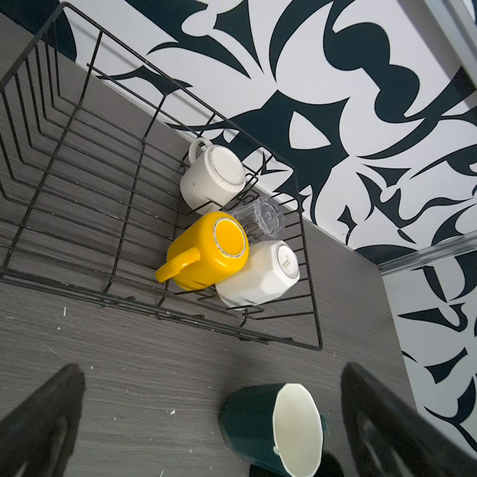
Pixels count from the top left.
**Question:** Cropping slivers off the image's upper edge, which object is lost sooner, the yellow mug at (x=208, y=252) or the white mug at (x=214, y=177)?
**Answer:** The white mug.

**Question:** If the robot kept only the left half of the image, would the part of the dish rack at (x=47, y=201) still be visible?
**Answer:** Yes.

**Question:** Cropping away the upper part of the picture bit by bit, which of the yellow mug at (x=208, y=252) or the white mug at (x=214, y=177) is the last to remain?
**Answer:** The yellow mug.

